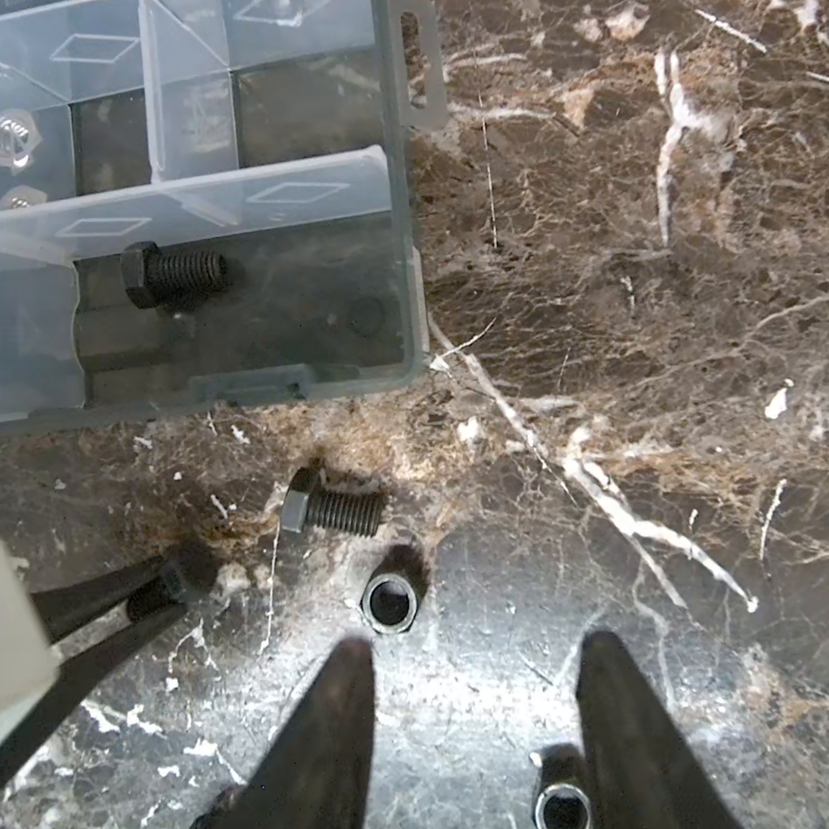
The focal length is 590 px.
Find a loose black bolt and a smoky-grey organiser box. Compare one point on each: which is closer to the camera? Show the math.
Loose black bolt: pixel (334, 512), depth: about 21.6 cm
Smoky-grey organiser box: pixel (399, 242), depth: about 18.5 cm
Depths: 18.5 < 21.6
Closer: smoky-grey organiser box
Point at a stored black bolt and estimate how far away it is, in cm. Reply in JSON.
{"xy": [176, 274], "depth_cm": 22.6}
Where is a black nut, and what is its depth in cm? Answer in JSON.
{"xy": [389, 600], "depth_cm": 21.8}
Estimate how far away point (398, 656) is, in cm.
22.3
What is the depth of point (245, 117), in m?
0.24
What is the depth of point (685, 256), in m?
0.22
